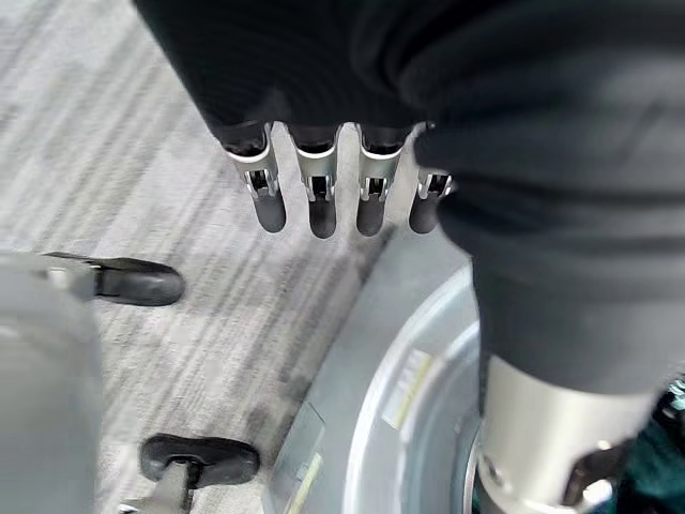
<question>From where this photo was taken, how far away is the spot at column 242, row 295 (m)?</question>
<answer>0.555 m</answer>
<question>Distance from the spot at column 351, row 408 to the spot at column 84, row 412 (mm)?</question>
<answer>314 mm</answer>
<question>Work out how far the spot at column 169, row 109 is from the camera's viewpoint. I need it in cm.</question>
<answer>49.3 cm</answer>
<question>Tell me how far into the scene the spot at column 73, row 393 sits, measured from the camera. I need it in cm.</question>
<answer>19.5 cm</answer>
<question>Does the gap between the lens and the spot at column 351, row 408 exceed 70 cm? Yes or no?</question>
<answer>No</answer>
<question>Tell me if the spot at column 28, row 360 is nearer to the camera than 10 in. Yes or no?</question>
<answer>Yes</answer>
